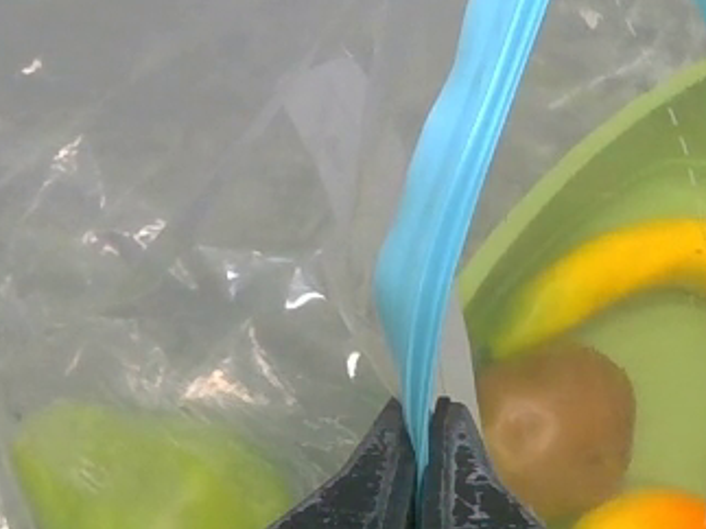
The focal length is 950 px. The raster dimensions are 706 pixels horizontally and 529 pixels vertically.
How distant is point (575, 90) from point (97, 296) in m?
0.257

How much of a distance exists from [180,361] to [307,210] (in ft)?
0.286

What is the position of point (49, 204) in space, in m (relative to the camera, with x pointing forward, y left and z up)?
(0.386, 0.116, 0.023)

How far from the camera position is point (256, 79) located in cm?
43.3

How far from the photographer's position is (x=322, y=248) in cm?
40.2

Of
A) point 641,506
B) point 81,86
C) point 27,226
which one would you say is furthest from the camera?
point 81,86

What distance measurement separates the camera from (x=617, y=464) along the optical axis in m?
0.351

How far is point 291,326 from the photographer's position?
0.378m

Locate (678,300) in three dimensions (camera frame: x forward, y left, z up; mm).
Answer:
(416, -149, -16)

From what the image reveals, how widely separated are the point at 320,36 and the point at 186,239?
0.411 ft

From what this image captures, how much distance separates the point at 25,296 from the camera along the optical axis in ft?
1.221

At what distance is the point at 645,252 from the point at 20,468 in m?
0.264

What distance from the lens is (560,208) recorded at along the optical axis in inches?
14.54

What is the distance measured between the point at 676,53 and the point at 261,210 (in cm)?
25.8

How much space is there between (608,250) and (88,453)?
22.5 centimetres

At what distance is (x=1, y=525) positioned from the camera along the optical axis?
0.340 m

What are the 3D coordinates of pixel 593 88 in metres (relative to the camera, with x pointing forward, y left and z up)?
(0.484, -0.126, 0.092)

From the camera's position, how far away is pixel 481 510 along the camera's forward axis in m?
0.094

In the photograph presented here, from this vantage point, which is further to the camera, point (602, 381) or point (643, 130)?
point (643, 130)

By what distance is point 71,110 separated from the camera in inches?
16.00

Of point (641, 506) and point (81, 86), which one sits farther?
point (81, 86)

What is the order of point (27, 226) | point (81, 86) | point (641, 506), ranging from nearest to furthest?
point (641, 506)
point (27, 226)
point (81, 86)
